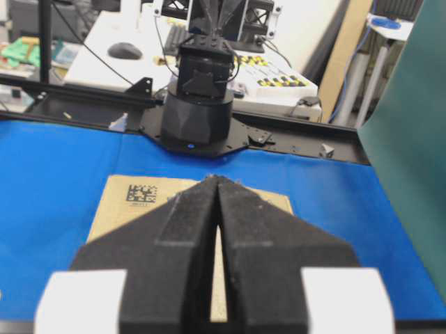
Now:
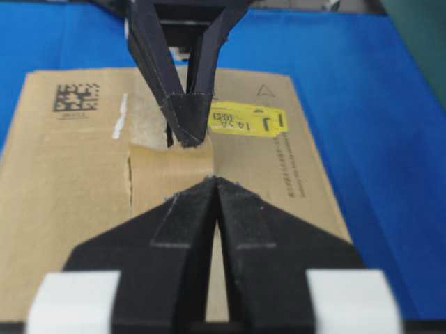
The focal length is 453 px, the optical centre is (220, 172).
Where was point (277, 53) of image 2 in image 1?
[281, 184]
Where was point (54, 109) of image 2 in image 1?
[127, 199]
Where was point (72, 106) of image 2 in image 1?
[139, 199]
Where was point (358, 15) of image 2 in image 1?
[348, 163]
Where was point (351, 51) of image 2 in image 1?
[340, 188]
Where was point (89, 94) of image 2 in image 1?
[150, 192]
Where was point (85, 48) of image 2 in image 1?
[135, 166]
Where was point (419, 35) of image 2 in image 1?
[394, 181]
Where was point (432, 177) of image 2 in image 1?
[398, 287]
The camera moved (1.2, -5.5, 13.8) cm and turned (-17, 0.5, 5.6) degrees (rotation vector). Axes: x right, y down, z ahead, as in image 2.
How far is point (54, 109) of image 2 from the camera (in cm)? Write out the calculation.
Match in image 1: (127, 199)
Lens distortion: small
With the camera's turn undone = (127, 199) rotated by (17, -0.5, -5.6) degrees = (117, 72)
Disparity in x = 117 - 54 = 63 px
Pixels from centre = 117 - 220 = -103 px
Depth = (focal length * move right - pixels from centre * move ahead) / disparity = (453 * 1.2 - (-103) * 13.8) / 63 = (543.6 - (-1421.4)) / 63 = 1965 / 63 = 31.2 cm
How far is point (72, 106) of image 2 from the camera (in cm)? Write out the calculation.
Match in image 1: (139, 199)
Lens distortion: small
With the camera's turn undone = (139, 199) rotated by (17, -0.5, -5.6) degrees = (129, 71)
Disparity in x = 129 - 72 = 57 px
Pixels from centre = 129 - 220 = -91 px
Depth = (focal length * move right - pixels from centre * move ahead) / disparity = (453 * 1.2 - (-91) * 13.8) / 57 = (543.6 - (-1255.8)) / 57 = 1799.4 / 57 = 31.6 cm
